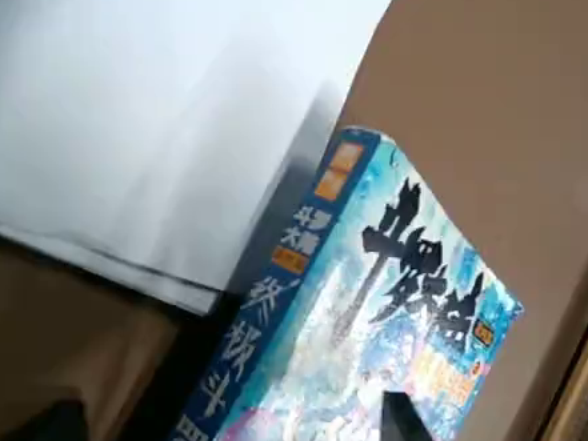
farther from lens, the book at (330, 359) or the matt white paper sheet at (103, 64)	The book
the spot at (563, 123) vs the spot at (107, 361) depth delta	22 cm
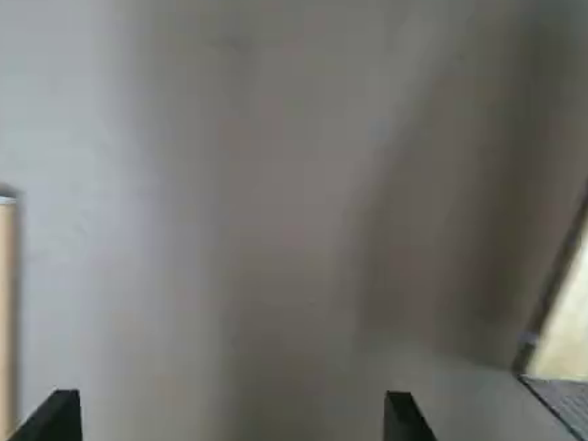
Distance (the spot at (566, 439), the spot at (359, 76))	46 cm
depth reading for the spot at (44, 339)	40 cm
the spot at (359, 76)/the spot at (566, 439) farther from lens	The spot at (566, 439)
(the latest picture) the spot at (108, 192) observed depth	37 cm
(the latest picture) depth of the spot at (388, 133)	41 cm
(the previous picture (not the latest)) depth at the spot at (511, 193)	33 cm
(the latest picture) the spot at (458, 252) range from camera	46 cm
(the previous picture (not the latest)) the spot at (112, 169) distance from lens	12 cm
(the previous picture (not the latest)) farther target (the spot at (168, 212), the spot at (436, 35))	The spot at (436, 35)
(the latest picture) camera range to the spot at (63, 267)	39 cm
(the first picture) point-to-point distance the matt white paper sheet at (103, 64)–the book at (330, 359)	10 cm
